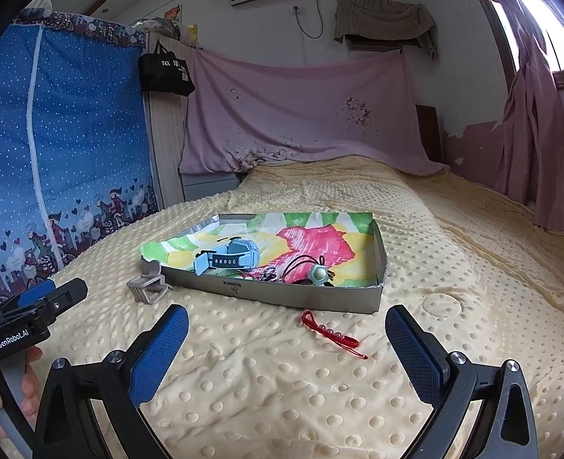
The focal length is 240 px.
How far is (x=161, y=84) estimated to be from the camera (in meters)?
1.069

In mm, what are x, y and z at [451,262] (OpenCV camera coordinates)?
(262, 48, 289)

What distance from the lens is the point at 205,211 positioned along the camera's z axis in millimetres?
639

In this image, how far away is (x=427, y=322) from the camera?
19.1 cm

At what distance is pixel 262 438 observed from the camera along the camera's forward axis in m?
0.103

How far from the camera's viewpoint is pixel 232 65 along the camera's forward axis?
1536 mm

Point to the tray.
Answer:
[302, 299]

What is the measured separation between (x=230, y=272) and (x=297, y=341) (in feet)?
0.553

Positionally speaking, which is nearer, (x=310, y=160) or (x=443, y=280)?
(x=443, y=280)

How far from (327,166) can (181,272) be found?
1118mm

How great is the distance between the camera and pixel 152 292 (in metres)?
0.258

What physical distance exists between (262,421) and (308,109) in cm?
175.8

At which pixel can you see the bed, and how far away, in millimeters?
(454, 249), 329 millimeters

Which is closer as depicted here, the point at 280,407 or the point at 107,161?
the point at 280,407

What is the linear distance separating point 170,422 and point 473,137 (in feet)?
5.485

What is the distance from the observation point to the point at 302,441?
0.101 metres

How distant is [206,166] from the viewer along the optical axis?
4.696ft

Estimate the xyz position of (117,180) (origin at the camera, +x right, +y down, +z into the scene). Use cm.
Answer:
(-80.0, -24.7, 91.5)

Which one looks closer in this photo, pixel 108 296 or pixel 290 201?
pixel 108 296
